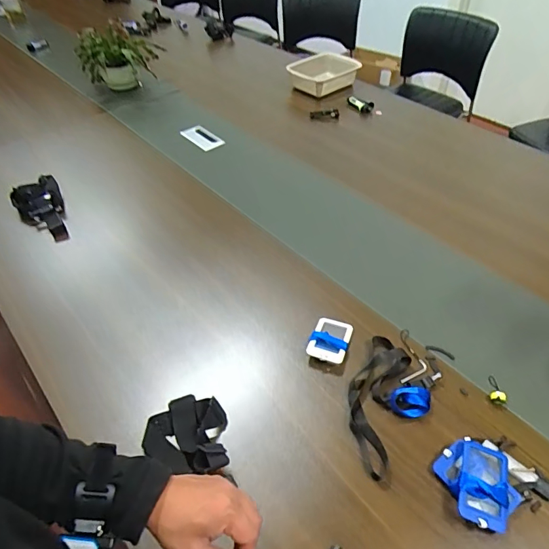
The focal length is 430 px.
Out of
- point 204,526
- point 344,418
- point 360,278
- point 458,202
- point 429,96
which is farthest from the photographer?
point 429,96

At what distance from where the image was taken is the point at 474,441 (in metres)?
0.67

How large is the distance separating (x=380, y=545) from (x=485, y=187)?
1.00 m

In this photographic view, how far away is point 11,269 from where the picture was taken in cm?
101.4

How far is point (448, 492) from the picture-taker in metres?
0.64

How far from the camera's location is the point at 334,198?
1.23m

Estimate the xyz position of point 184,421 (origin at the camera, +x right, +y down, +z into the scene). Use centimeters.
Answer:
(-14.9, 24.3, 71.6)

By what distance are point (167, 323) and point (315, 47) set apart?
2186 millimetres

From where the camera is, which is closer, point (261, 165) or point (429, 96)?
point (261, 165)

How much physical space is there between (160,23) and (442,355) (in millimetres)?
2137

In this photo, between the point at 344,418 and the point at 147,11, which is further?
the point at 147,11

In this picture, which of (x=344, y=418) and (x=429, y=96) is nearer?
(x=344, y=418)

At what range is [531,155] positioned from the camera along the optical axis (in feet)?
3.95

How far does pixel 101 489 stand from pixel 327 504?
0.35m

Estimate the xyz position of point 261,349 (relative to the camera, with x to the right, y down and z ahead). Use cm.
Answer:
(-2.4, 14.1, 81.3)

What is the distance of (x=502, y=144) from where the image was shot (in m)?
1.23

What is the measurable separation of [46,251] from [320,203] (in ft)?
2.42

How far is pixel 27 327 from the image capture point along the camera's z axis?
937mm

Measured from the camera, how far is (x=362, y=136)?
57.04 inches

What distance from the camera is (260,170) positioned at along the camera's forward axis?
4.380 ft

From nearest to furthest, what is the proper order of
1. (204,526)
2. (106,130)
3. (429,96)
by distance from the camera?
(204,526)
(106,130)
(429,96)

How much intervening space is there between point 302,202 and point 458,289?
521 mm

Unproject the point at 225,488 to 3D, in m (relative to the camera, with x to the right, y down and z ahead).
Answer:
(-0.050, 0.218, 0.442)
